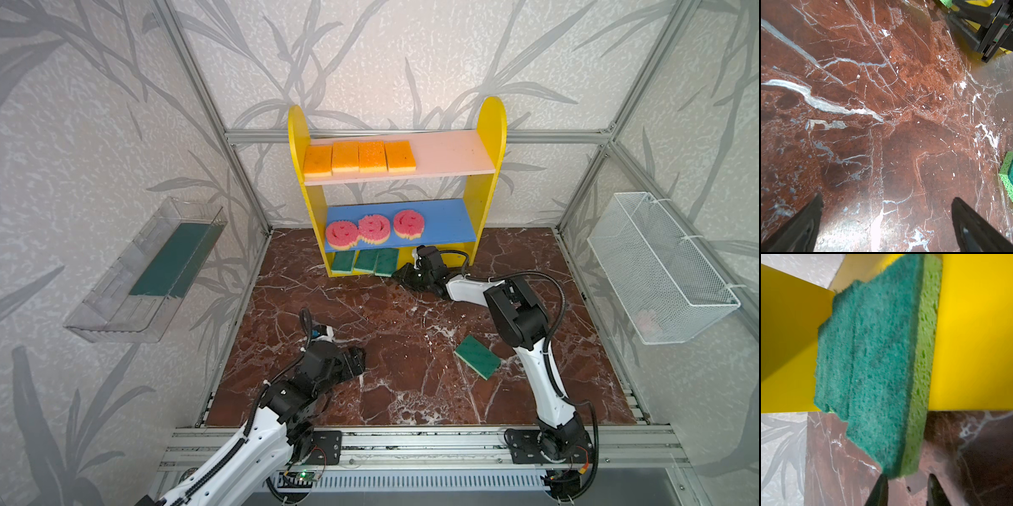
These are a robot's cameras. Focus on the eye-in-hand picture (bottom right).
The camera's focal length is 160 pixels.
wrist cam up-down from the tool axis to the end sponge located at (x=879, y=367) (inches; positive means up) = 2.0
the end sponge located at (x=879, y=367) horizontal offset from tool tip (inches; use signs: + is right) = -0.6
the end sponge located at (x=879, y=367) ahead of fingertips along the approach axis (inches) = 1.4
